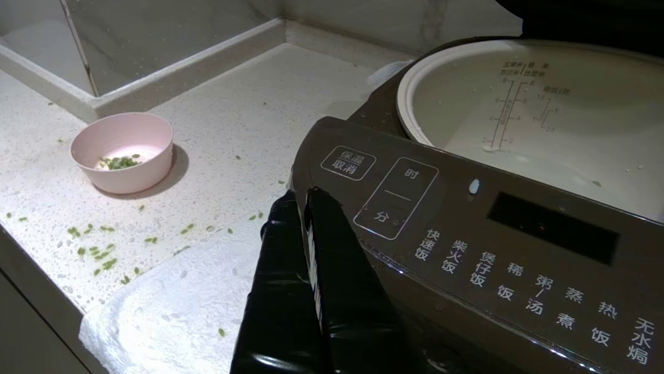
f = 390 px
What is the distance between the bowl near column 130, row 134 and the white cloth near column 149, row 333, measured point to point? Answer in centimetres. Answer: Roughly 28.4 centimetres
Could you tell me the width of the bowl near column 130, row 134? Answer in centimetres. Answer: Roughly 11.8 centimetres
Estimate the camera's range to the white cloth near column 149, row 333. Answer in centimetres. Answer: Roughly 32.8 centimetres
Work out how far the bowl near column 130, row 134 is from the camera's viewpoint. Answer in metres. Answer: Roughly 0.505 metres
